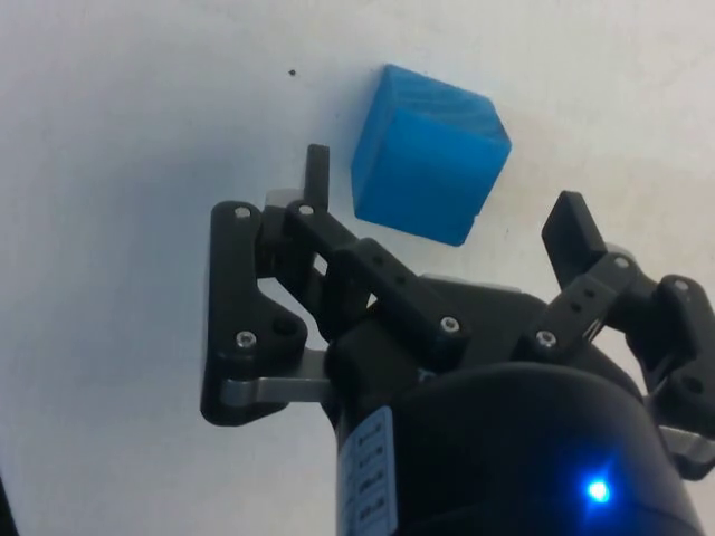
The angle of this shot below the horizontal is 56 degrees.
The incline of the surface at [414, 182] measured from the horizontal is 3 degrees.
